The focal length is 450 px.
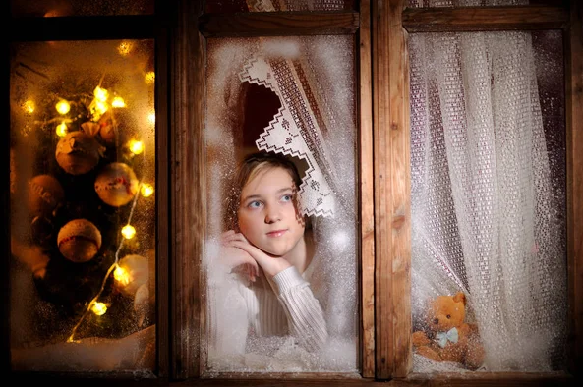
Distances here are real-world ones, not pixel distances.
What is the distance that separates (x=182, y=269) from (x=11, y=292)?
1.04 metres

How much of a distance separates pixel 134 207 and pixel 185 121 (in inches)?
22.6

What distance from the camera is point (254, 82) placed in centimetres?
259

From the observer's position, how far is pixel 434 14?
252 cm

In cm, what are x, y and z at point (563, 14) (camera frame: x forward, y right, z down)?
(250, 150, -99)

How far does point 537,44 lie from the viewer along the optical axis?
2.55 m

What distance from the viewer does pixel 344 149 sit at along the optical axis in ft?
8.37

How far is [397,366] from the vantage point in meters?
2.48

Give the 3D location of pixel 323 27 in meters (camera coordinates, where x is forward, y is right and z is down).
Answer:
(2.55, 0.18, -0.93)

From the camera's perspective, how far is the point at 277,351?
2.55 m

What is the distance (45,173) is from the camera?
8.63 feet

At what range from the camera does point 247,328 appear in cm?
257

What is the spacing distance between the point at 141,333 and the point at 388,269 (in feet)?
4.72

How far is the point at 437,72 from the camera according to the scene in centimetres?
255

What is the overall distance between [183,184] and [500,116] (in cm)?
182

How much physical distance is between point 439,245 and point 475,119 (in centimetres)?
73

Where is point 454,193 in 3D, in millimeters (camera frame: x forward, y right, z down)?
(2538, 912, 3)

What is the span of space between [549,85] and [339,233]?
56.3 inches
